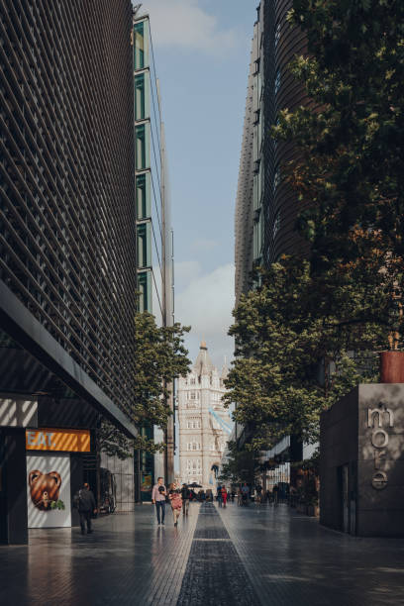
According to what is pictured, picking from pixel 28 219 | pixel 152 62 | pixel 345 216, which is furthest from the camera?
pixel 152 62

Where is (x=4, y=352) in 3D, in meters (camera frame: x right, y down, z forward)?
(-4.00, 0.99, 17.11)

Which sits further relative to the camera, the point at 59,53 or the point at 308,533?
the point at 308,533

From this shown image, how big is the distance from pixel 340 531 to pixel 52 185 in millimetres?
13355

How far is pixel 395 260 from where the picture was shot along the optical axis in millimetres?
18906

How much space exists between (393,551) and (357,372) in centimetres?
1834

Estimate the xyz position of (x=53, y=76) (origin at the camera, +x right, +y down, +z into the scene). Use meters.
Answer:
(-3.08, -4.71, 17.59)

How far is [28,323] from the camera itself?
13125 mm

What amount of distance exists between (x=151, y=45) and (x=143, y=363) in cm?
3255

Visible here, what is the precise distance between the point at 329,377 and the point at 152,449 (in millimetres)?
10812

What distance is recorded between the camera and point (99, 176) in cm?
2541

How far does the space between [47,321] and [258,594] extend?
8.39 meters

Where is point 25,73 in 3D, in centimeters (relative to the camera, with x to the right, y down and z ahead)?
(-312, -404, 1491)

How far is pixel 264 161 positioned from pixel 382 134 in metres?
53.2

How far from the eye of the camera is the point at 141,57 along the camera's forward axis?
6303 centimetres

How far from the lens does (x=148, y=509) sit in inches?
1935

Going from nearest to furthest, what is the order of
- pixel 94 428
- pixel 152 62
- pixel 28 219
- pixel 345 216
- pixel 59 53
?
pixel 345 216, pixel 28 219, pixel 59 53, pixel 94 428, pixel 152 62

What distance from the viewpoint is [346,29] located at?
11.0 metres

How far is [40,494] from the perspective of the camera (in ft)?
91.5

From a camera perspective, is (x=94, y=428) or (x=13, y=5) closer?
(x=13, y=5)

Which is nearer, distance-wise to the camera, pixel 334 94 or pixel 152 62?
pixel 334 94

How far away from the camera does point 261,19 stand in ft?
233

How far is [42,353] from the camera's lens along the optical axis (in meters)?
15.4
